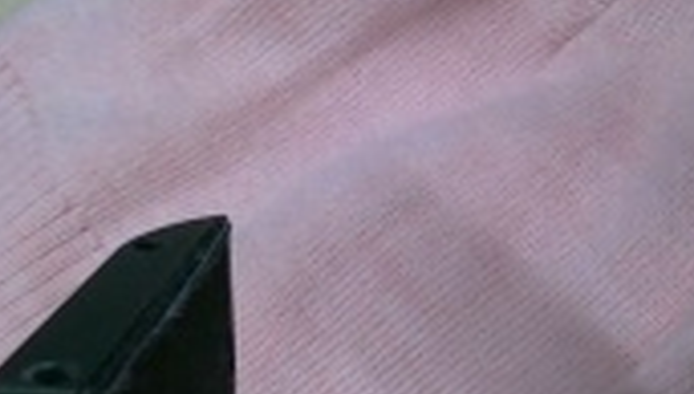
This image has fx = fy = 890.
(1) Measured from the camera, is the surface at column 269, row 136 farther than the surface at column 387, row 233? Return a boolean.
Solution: True
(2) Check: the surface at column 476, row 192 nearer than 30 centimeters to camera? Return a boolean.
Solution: True
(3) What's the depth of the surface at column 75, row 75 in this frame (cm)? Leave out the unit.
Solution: 20.0
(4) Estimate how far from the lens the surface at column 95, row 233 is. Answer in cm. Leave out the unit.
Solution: 18.9
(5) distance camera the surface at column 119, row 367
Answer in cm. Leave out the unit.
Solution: 7.2
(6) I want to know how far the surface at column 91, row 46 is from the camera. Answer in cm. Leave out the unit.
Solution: 20.0
